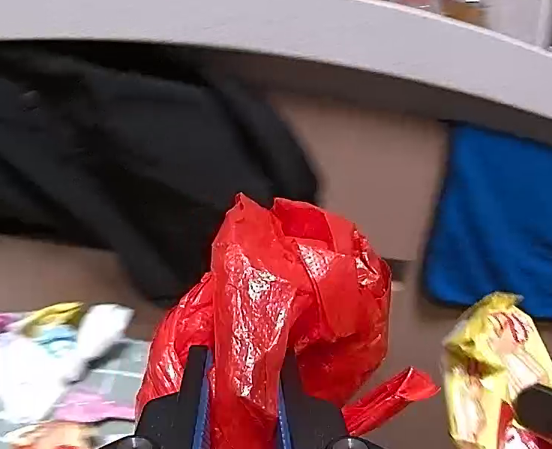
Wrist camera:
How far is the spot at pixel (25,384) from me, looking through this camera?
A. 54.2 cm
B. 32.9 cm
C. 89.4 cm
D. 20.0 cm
B.
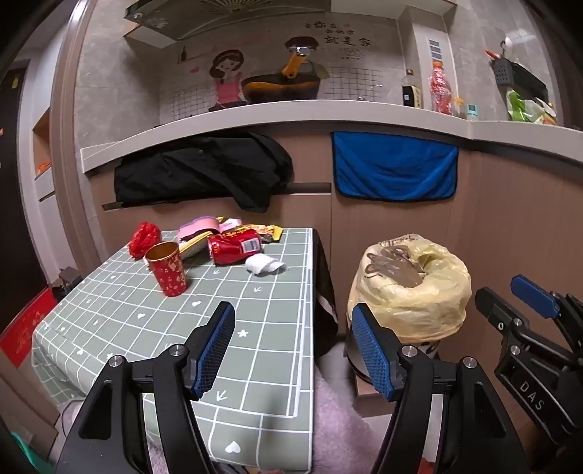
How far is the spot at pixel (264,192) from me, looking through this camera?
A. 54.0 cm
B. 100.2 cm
A.
